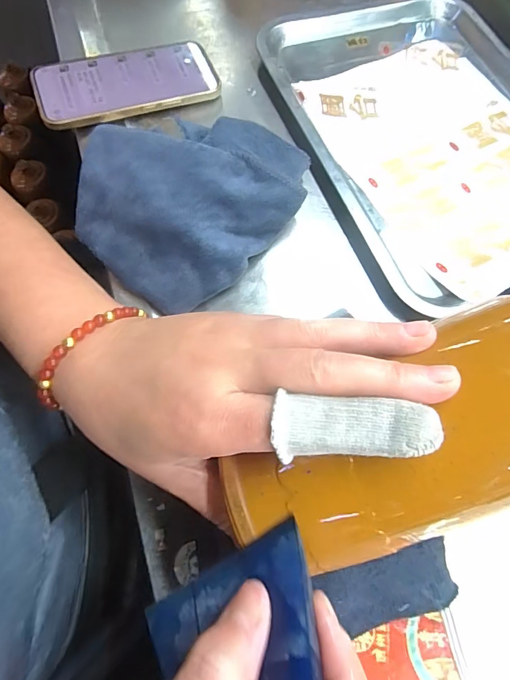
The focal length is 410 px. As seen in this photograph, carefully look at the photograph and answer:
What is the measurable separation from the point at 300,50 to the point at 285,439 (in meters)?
0.423

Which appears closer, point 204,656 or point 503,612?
point 204,656

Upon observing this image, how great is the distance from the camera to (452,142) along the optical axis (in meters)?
0.368

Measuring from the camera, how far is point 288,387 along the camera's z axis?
0.542ft

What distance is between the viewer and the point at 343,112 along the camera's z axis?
1.236 feet

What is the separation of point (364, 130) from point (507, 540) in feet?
1.144

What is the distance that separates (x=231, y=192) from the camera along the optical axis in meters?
0.289

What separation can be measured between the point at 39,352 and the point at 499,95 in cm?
48.4

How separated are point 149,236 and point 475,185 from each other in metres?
0.297

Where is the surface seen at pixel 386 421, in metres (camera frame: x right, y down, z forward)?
(0.048, 0.028, 0.150)

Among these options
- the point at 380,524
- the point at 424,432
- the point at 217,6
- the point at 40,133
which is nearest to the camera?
the point at 424,432

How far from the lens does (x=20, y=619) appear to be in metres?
0.197

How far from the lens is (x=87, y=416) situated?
7.75 inches

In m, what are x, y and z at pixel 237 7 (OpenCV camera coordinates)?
(-0.020, -0.375, 0.421)

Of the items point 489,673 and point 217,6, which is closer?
point 489,673

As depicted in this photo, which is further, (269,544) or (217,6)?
(217,6)

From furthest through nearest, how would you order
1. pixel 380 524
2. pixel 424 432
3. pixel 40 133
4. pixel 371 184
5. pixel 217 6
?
1. pixel 40 133
2. pixel 217 6
3. pixel 371 184
4. pixel 380 524
5. pixel 424 432

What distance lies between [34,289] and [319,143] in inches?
10.03

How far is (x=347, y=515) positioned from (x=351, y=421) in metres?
0.042

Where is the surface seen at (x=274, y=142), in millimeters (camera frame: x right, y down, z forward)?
(17, -170, 332)

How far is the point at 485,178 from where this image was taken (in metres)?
0.359

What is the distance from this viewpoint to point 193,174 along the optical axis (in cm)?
28.6

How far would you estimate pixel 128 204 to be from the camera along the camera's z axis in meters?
0.297
